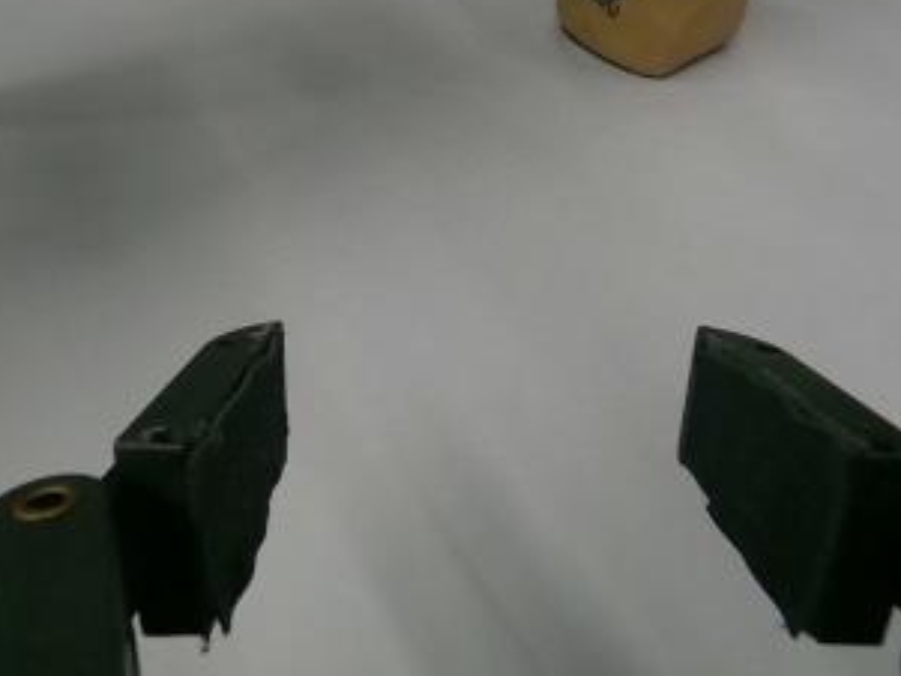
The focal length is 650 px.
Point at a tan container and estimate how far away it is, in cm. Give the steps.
Position in the image: (648, 10)
Edges: (561, 17), (740, 17)
Span in the image = 740 − 561 = 179 px
Actual span ≈ 7.7 cm
Depth = focal length × actual span / span in the image = 650 × 7.7 / 179 = 28.0 cm
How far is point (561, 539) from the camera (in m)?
0.172
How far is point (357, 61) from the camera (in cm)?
33.1
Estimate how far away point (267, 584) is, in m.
0.175
